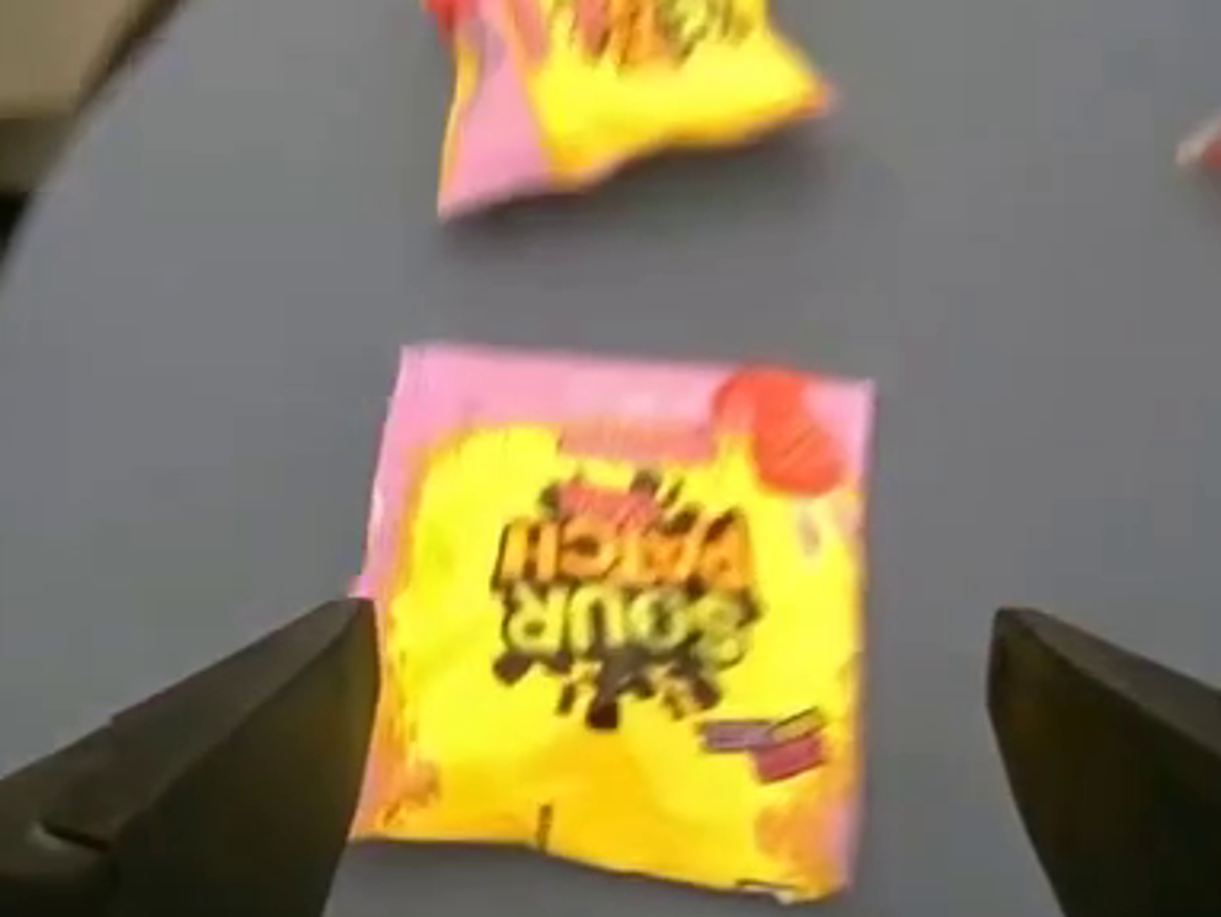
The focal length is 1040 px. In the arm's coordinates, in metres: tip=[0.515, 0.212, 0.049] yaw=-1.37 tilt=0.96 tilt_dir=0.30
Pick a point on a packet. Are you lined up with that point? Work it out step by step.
Packet: pixel (608, 583)
Spot straight below the gripper: (715, 752)
Error right in the image ≈ -0.014 m
Error up in the image ≈ 0.024 m
Image right, in the arm's axes = (cos(yaw), sin(yaw)) = (cos(-1.37), sin(-1.37)) = (0.199, -0.980)
Image up, in the arm's axes = (-sin(yaw), cos(yaw)) = (0.980, 0.199)
Move = error right × image right + error up × image up = -0.014 × (0.199, -0.980) + 0.024 × (0.980, 0.199) = (0.021, 0.018) m
Goal = tip + move = (0.515, 0.212) + (0.021, 0.018) = (0.536, 0.230) m
Distance to move = √(0.021² + 0.018²) = 0.028 m
Lined up (within 0.02 m)? 0.028 ≥ 0.02, so no
